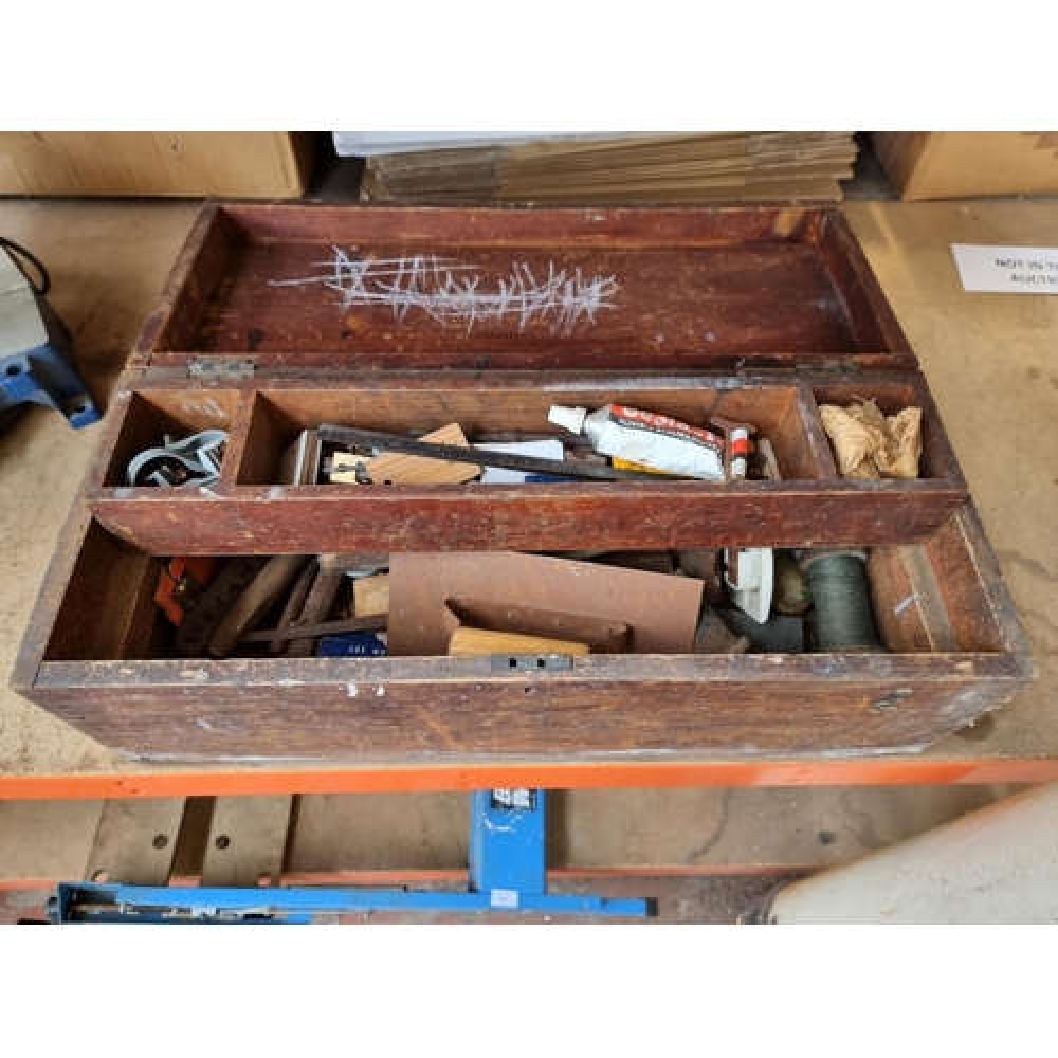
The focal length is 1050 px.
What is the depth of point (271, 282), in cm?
100.6
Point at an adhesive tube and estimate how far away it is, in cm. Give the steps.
Location: (646, 439)
Endpoints: (551, 411), (722, 462)
Span in the image = sqrt((722 - 551)^2 + (462 - 411)^2) = 178 px
Actual span: about 15.2 cm
Depth = focal length * actual span / span in the image = 1050 * 15.2 / 178 = 89.7 cm
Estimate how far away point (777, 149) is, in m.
1.19
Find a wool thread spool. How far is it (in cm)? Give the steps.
Location: (843, 602)
Endpoints: (828, 549), (855, 652)
Span in the image = sqrt((855 - 828)^2 + (652 - 549)^2) = 106 px
Actual span: about 9.1 cm
Depth = focal length * actual span / span in the image = 1050 * 9.1 / 106 = 90.1 cm
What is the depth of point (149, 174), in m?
1.19
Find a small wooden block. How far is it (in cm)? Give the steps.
Location: (424, 466)
Endpoints: (369, 472), (479, 466)
Span in the image = sqrt((479 - 369)^2 + (472 - 466)^2) = 110 px
Actual span: about 9.3 cm
Depth = focal length * actual span / span in the image = 1050 * 9.3 / 110 = 88.8 cm
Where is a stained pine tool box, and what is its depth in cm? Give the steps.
Location: (498, 373)
Endpoints: (83, 491), (963, 491)
Span in the image = 963 - 83 = 880 px
Actual span: about 72.2 cm
Depth = focal length * actual span / span in the image = 1050 * 72.2 / 880 = 86.1 cm
